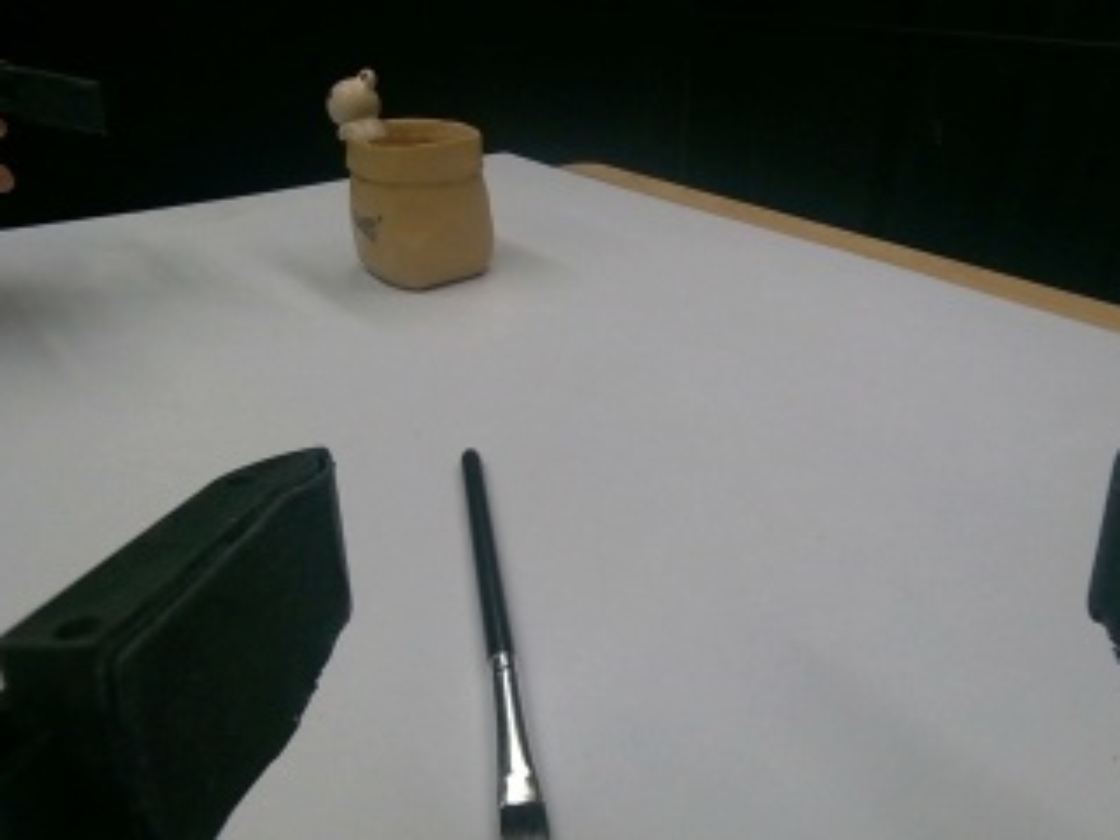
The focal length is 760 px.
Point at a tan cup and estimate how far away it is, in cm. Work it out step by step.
Position in the image: (418, 190)
Edge pixels: (350, 208), (487, 199)
Apparent span = √((487 − 350)² + (208 − 199)²) = 137 px
Actual span ≈ 7.3 cm
Distance = focal length × actual span / apparent span = 760 × 7.3 / 137 = 40.5 cm
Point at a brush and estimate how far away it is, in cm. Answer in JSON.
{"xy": [519, 799], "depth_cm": 16.6}
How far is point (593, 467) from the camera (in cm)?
28.0
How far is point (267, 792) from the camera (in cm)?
16.7
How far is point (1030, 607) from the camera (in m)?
0.223
